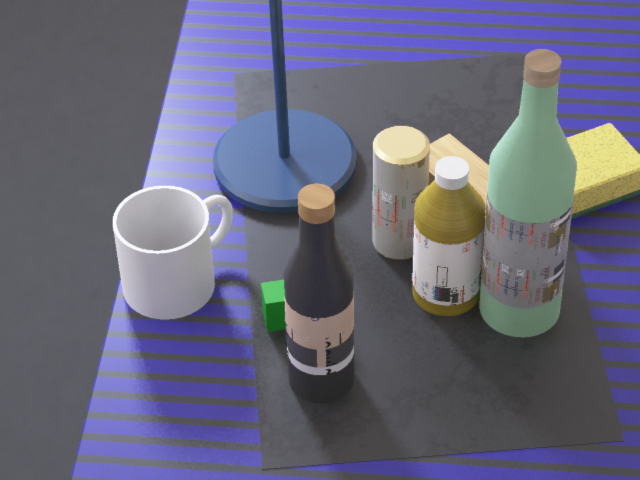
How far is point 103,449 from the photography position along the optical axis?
1.517 metres

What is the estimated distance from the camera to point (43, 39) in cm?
299.2

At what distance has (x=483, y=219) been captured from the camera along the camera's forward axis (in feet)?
5.100

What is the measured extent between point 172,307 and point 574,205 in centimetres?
41.0

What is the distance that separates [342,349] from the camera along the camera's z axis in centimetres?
150.5

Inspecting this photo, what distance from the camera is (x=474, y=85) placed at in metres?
1.853

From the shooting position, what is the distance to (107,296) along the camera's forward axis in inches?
100.77

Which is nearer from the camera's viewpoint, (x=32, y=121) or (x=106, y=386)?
(x=106, y=386)

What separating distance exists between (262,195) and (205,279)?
0.136 m

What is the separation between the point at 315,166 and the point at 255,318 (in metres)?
0.199

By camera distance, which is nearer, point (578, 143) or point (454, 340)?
point (454, 340)

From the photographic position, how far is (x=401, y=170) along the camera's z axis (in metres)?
1.582

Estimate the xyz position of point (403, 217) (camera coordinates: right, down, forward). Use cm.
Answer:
(7.9, -2.1, 162.6)

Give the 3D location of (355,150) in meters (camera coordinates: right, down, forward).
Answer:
(0.036, -0.092, 1.764)

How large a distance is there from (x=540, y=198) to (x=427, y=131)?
349mm

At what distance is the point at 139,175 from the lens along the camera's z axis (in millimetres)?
2743

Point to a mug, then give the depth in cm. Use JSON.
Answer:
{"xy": [171, 271], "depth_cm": 157.9}

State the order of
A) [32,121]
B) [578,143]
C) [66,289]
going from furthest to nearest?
[32,121] → [66,289] → [578,143]
